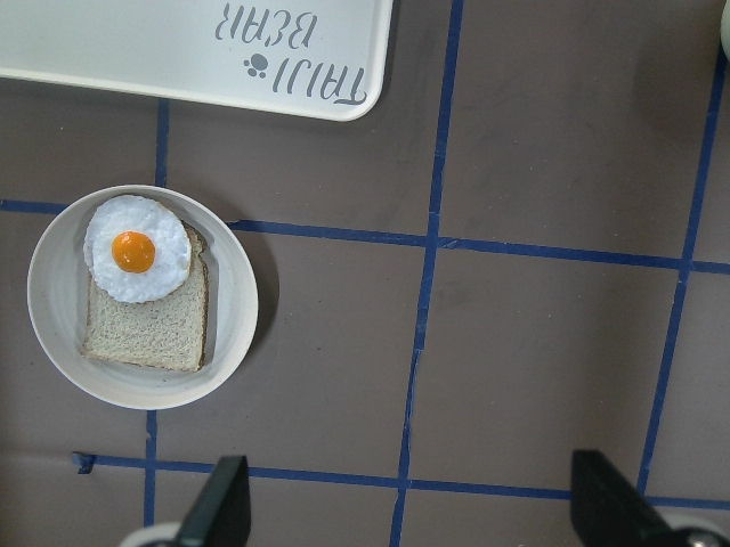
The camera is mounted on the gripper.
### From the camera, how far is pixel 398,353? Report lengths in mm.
Roughly 496 millimeters.

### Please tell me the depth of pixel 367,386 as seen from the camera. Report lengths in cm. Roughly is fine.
Roughly 50 centimeters.

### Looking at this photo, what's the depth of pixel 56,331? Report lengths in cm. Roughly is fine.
Roughly 47 centimeters.

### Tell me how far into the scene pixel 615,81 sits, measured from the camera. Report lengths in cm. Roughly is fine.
Roughly 46 centimeters.

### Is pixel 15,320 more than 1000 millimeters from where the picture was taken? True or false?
False.

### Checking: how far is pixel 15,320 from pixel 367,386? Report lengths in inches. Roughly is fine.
Roughly 13 inches.

